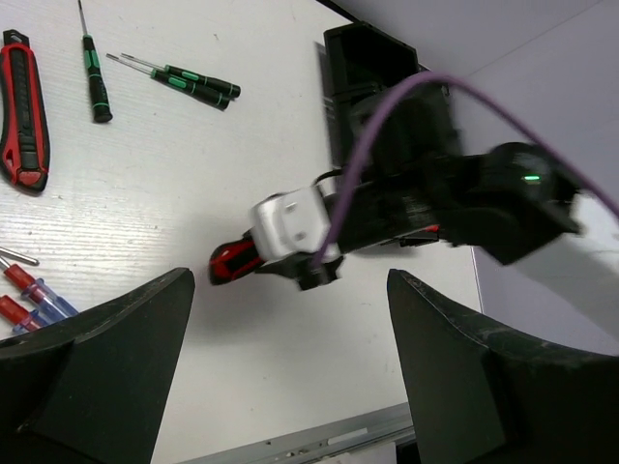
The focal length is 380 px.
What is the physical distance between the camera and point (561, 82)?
76.9cm

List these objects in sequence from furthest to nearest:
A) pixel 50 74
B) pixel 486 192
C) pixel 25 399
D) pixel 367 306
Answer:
pixel 367 306 > pixel 50 74 > pixel 486 192 > pixel 25 399

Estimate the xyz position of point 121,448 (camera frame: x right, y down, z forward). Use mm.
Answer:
(-45, 53, 94)

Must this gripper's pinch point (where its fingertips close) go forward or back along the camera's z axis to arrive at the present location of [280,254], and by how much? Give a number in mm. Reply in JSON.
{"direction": "forward", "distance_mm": 108}

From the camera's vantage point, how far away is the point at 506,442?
0.218 ft

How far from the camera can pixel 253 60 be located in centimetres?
55.8

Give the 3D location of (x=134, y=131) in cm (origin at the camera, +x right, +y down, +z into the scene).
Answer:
(-19.0, -11.8, 42.8)

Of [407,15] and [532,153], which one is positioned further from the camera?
[407,15]

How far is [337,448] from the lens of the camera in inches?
19.63

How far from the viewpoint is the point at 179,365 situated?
403mm

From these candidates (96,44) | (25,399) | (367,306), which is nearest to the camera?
(25,399)

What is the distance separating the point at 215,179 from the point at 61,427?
1.390 ft

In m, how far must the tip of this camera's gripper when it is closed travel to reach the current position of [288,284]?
0.364

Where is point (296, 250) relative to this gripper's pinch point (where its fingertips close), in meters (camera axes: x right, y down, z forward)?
(0.001, -0.006, 0.115)

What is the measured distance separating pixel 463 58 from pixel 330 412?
817 mm

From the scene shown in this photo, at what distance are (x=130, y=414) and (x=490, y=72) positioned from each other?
1.024m

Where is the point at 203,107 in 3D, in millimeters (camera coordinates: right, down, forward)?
(-127, -165, 489)

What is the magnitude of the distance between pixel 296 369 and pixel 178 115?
0.353 meters

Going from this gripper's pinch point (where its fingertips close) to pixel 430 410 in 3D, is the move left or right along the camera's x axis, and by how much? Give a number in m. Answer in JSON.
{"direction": "right", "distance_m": 0.040}

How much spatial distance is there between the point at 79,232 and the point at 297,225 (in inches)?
9.64

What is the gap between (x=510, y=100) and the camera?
33.41 inches

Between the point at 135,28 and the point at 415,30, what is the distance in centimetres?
58.5

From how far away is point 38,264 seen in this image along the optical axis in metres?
0.346

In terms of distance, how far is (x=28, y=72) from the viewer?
360mm

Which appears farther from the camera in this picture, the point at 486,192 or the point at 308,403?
the point at 308,403

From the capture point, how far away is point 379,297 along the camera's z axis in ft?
2.003

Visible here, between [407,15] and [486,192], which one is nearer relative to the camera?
[486,192]
